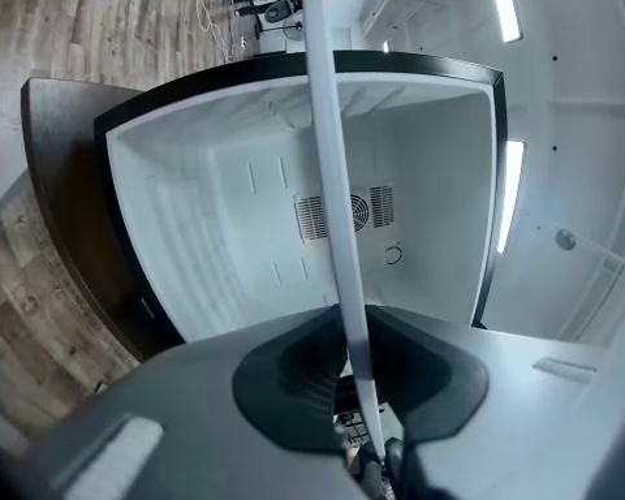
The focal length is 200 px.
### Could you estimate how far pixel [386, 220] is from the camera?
38.2cm

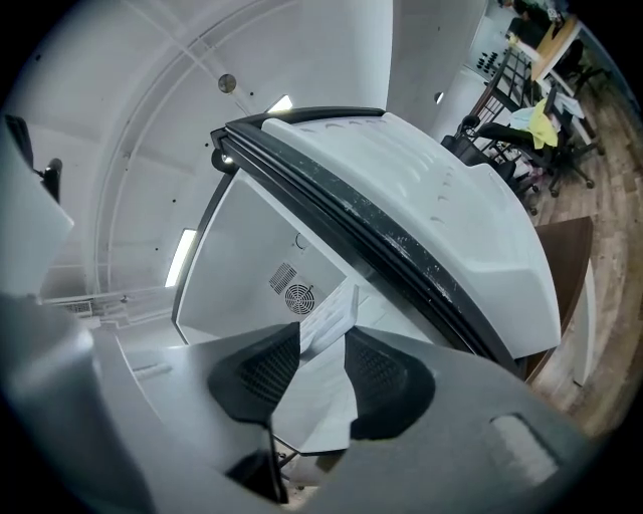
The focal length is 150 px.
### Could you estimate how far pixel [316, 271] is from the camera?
35.3cm

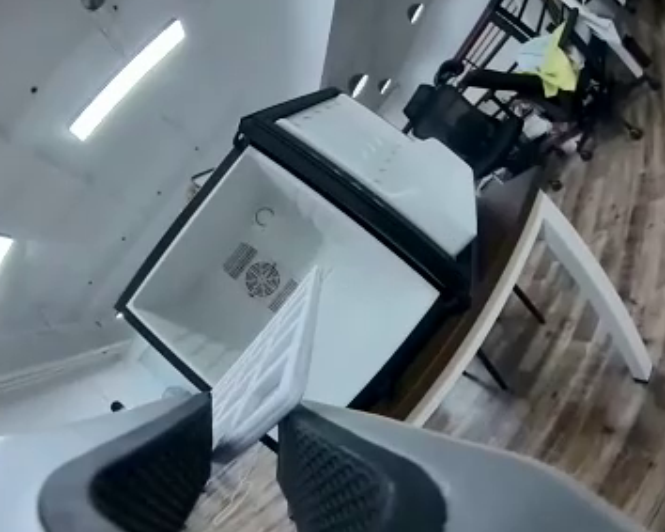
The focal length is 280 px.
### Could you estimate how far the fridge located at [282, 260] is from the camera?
64.3cm

